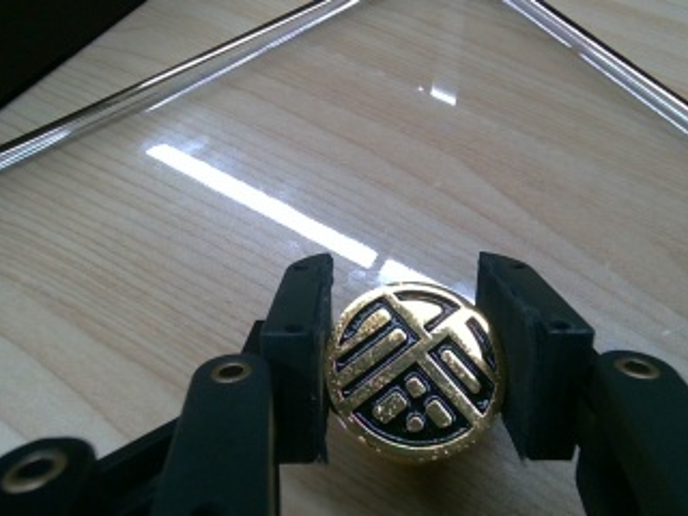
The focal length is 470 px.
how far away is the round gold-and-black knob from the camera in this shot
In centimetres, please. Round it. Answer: 8 centimetres
